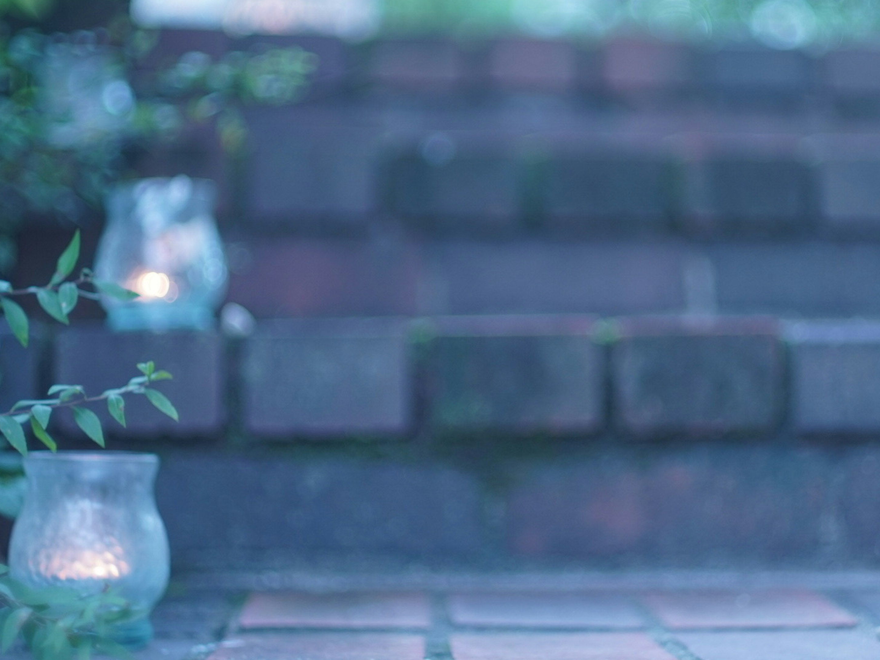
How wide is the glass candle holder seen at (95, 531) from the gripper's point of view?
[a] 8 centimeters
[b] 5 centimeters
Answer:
a
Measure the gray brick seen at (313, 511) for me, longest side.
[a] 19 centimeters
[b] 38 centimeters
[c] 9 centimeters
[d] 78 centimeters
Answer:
a
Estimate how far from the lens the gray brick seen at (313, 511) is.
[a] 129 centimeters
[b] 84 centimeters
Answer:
b
